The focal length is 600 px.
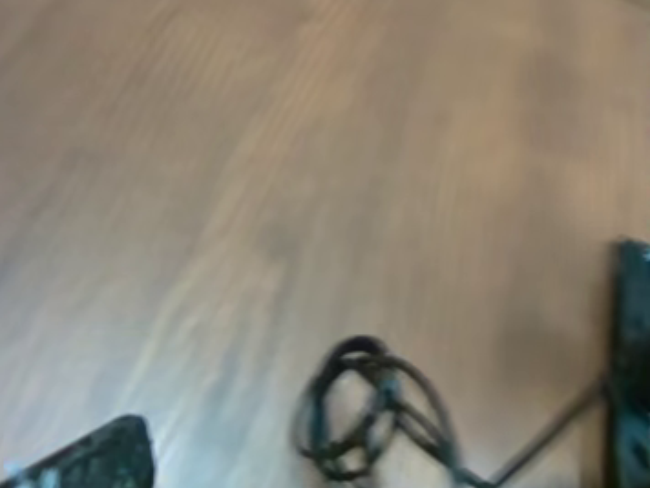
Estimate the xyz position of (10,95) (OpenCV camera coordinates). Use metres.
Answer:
(-0.251, -0.120, 0.519)

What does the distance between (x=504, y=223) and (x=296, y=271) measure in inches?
8.09

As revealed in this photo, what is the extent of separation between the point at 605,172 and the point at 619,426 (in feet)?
0.924

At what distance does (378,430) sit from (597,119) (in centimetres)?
43.5

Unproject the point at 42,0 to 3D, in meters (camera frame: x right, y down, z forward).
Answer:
(-0.248, -0.217, 0.568)

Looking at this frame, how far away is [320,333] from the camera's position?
47.1cm

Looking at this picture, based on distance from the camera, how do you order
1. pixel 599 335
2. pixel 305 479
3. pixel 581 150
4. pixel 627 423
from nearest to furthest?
pixel 305 479 → pixel 627 423 → pixel 599 335 → pixel 581 150

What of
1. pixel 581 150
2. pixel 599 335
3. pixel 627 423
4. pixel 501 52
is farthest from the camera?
pixel 501 52

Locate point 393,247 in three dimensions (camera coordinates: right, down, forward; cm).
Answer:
(6.1, 0.3, 51.7)

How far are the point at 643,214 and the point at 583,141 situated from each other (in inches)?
4.04

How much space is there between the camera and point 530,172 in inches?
22.98

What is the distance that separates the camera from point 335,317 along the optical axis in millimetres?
478

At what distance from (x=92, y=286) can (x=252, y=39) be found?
284 millimetres

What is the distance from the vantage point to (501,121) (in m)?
0.608

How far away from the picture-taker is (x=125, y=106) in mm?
533

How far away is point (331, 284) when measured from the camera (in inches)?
19.32

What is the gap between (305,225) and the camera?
511mm

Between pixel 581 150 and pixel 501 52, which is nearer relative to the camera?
pixel 581 150

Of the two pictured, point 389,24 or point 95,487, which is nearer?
point 95,487

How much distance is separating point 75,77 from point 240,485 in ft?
1.189

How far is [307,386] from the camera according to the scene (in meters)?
0.450

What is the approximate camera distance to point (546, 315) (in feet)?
1.680
